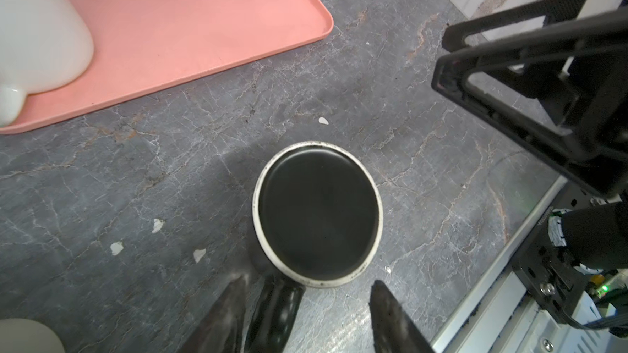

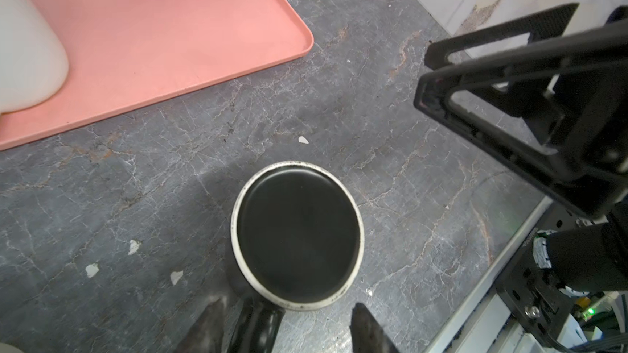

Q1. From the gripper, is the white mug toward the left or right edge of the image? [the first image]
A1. left

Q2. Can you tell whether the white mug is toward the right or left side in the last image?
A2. left

